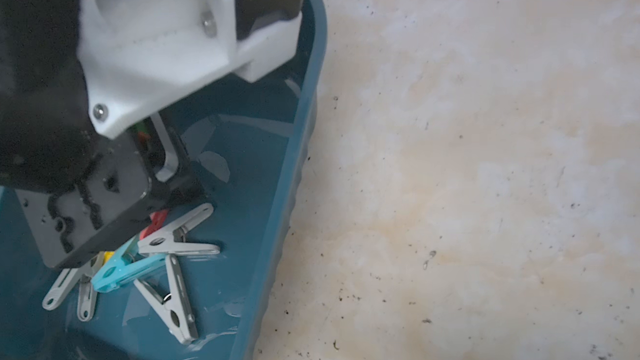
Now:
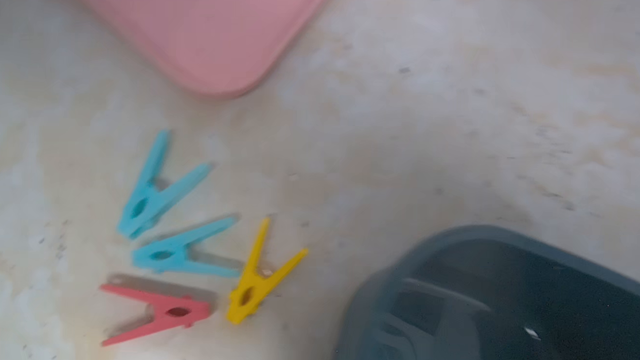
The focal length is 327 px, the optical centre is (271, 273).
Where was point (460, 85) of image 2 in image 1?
out of view
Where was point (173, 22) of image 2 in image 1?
out of view
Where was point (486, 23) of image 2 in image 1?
out of view
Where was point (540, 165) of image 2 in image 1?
out of view
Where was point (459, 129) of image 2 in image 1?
out of view
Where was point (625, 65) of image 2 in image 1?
out of view
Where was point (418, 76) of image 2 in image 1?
out of view
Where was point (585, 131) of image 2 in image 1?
out of view
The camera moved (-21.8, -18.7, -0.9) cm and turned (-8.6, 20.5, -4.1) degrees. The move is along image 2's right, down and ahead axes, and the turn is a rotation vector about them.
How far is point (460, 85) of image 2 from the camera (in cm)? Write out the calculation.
Match in image 1: out of view, so can't triangulate
Estimated depth ≈ 20.2 cm
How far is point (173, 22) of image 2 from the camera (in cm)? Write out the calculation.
Match in image 1: out of view, so can't triangulate
Estimated depth ≈ 17.9 cm
